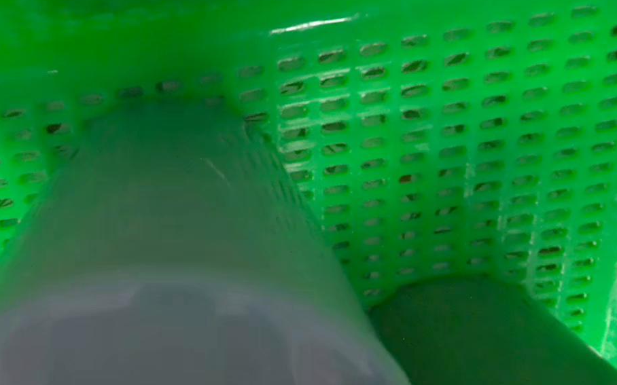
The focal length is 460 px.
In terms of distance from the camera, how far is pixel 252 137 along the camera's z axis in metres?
0.131

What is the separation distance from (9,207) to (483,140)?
0.152 m

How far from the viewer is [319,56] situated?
0.135 m

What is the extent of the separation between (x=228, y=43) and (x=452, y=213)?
0.306ft

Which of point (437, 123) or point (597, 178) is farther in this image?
point (597, 178)

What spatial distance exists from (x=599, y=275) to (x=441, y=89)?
0.311ft

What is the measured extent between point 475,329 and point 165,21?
0.131 m

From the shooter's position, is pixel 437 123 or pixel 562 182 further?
pixel 562 182

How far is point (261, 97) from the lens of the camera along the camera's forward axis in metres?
0.135

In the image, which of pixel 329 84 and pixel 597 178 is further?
pixel 597 178

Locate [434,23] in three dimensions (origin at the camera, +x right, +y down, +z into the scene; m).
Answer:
(0.034, -0.046, 0.140)

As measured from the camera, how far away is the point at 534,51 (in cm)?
15.2

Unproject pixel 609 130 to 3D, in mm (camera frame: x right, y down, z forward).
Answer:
(90, -19, 169)

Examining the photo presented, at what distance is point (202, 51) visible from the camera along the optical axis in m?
0.126

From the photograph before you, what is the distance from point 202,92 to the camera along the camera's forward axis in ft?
0.428

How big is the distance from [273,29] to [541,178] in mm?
102

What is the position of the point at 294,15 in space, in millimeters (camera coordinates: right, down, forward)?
(-5, -47, 128)

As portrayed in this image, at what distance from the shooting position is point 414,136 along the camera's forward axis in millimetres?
154

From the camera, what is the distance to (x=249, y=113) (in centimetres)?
13.7

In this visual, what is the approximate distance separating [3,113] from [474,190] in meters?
0.152

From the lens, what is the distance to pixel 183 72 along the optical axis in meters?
0.127
